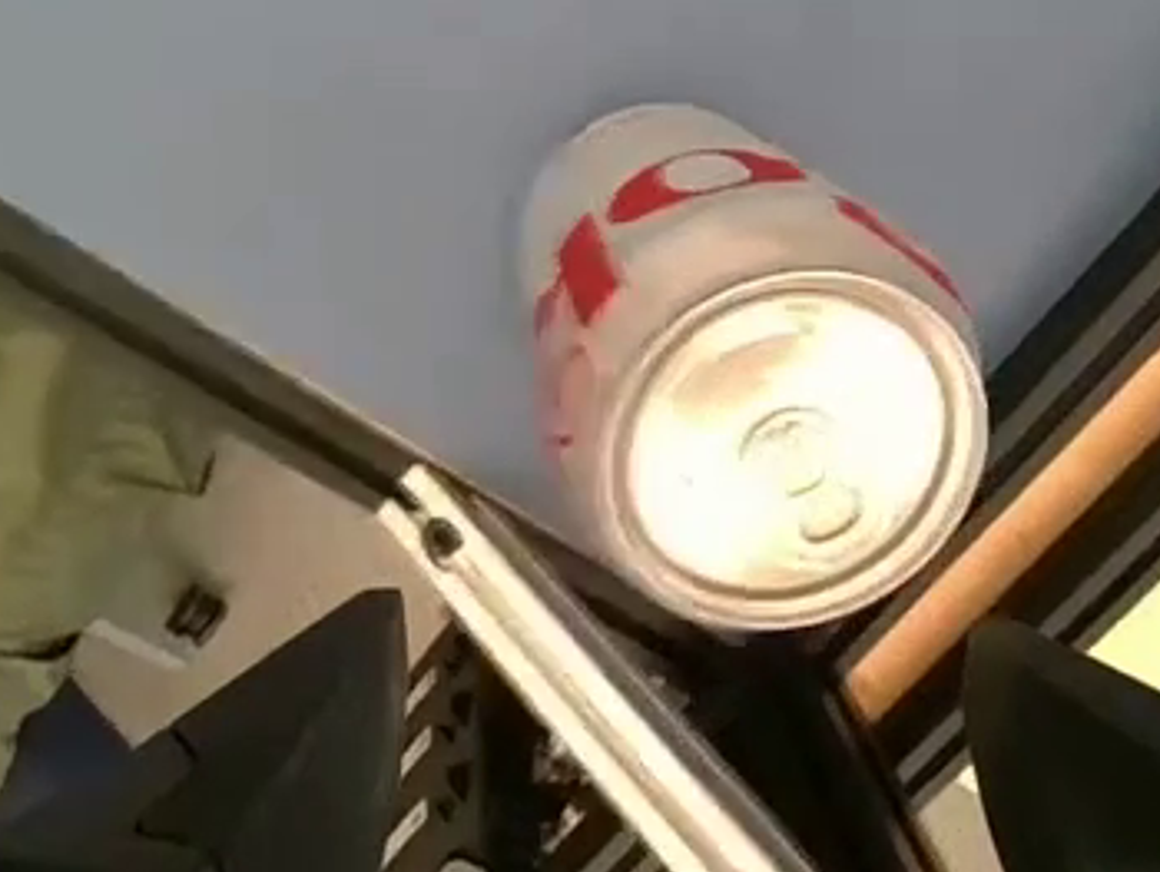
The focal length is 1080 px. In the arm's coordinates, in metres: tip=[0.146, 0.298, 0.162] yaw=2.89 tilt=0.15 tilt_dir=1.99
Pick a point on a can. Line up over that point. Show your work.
Can: pixel (760, 373)
Spot straight below the gripper: (645, 465)
Gap right in the image ≈ 0.015 m
Gap up in the image ≈ 0.012 m
Image right, in the arm's axes = (cos(yaw), sin(yaw)) = (cos(2.89), sin(2.89)) = (-0.969, 0.249)
Image up, in the arm's axes = (-sin(yaw), cos(yaw)) = (-0.249, -0.969)
Move = gap right × image right + gap up × image up = 0.015 × (-0.969, 0.249) + 0.012 × (-0.249, -0.969) = (-0.018, -0.008) m
New position = tip + move = (0.146, 0.298) + (-0.018, -0.008) = (0.128, 0.290) m
Distance to move = √((-0.018)² + (-0.008)²) = 0.01970 m
Already lined up (within 0.02 m)? 0.01970 < 0.02, so yes
